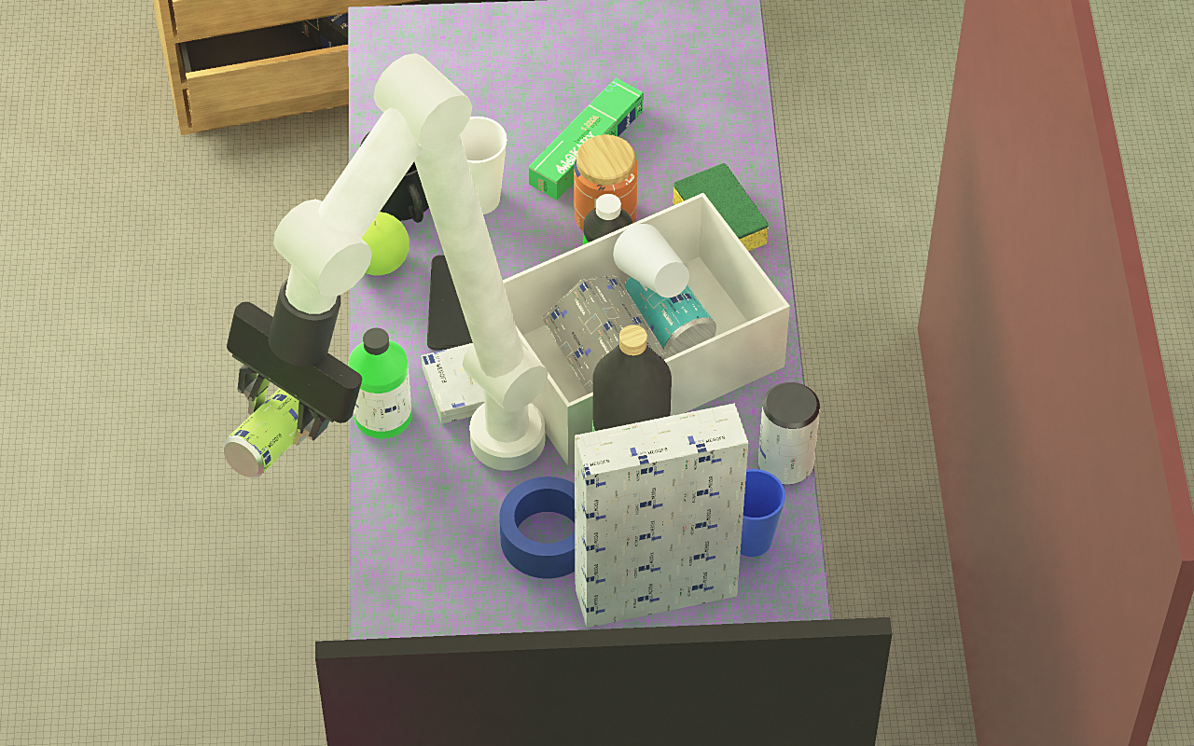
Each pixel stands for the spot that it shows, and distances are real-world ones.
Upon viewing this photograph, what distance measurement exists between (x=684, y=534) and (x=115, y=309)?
1621mm

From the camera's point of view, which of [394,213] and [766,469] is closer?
[766,469]

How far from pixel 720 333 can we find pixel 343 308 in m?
1.14

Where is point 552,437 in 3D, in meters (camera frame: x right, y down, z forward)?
(-0.053, 0.077, 3.554)

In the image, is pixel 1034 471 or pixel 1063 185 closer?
pixel 1063 185

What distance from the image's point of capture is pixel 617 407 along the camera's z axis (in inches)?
130.23

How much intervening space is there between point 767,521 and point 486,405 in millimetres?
358

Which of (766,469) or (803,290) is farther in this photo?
(803,290)

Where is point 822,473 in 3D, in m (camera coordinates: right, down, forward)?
(0.337, 0.150, 4.478)

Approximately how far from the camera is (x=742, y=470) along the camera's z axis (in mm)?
3230

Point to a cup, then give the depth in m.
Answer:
(485, 158), 3.767 m

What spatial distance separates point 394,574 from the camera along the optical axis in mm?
3453

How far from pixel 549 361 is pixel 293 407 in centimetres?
52.7

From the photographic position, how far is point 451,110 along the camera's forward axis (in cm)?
296.7

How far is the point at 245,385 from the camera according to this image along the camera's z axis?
3.17 meters

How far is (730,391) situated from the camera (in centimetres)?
361.0

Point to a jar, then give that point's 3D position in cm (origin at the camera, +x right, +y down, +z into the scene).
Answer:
(604,175), at (1.0, -24.1, 365.6)

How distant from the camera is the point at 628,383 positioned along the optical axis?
329.3 cm

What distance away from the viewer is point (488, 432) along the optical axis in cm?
352.7
